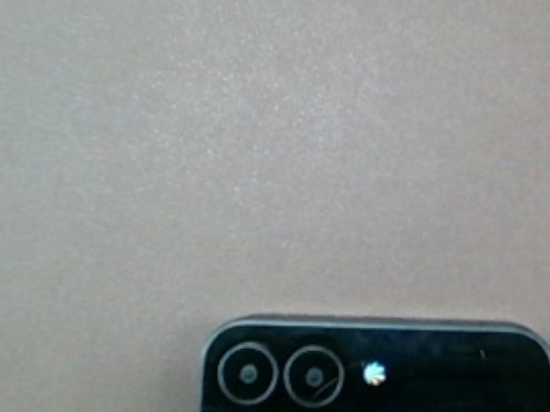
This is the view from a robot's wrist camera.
Is point (405, 216) nearer than 30 centimeters to the camera or not? -> Yes.
At what distance from the camera does point (532, 353) appear? -> Estimated at 16.0 centimeters.
Does the gap between the lens and point (479, 66) exceed 37 centimeters? -> No.
distance from camera to point (397, 103)? -> Roughly 17.8 centimeters from the viewpoint.
From the camera, how far is point (173, 331)? -> About 18.4 centimeters from the camera.
Point (276, 66) — depth? -> Roughly 18.4 centimeters.
Is point (140, 105) in excess of 12 centimeters from the lens? -> Yes.
